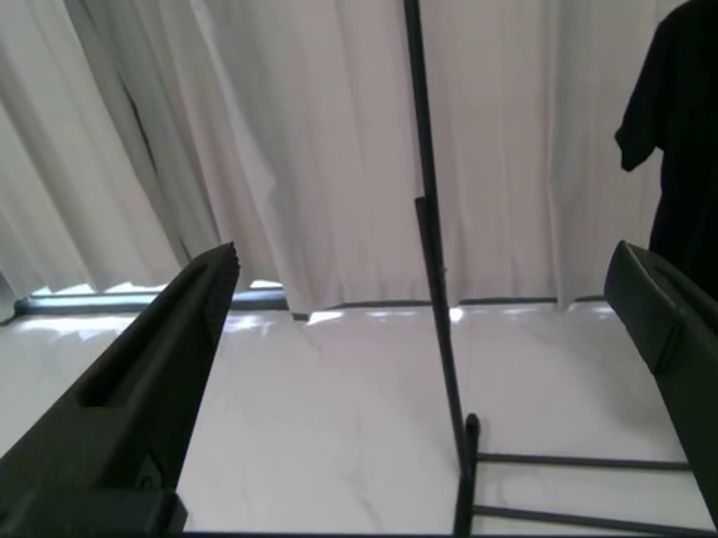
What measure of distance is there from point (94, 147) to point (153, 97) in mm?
376

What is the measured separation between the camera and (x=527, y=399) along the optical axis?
4.275 ft

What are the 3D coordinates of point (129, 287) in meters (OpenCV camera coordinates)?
(-0.978, 0.083, 2.108)

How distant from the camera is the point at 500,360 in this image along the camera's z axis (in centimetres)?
144.9

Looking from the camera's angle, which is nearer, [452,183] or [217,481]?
[217,481]

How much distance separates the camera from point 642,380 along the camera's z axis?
4.176 ft

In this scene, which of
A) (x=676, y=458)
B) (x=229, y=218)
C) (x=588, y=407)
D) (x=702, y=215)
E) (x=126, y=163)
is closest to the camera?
(x=702, y=215)

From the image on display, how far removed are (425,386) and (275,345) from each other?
1.882ft

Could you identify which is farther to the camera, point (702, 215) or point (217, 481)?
point (217, 481)

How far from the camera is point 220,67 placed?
1.383 m

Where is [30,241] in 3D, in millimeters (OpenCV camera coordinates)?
(-1377, -115, 2080)

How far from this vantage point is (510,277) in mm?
1656

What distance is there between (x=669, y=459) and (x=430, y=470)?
1.838 ft

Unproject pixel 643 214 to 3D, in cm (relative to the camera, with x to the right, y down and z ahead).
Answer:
(89.7, -17.0, 144.9)

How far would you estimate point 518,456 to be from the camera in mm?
1151

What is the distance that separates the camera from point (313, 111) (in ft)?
4.919

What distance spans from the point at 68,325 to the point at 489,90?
1940 millimetres

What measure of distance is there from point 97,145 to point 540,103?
152.3cm

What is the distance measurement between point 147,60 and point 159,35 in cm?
9.4

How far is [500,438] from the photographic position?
1213 mm

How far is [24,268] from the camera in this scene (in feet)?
7.135

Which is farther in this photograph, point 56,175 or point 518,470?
point 56,175

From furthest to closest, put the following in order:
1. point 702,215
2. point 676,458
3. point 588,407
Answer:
point 588,407 → point 676,458 → point 702,215
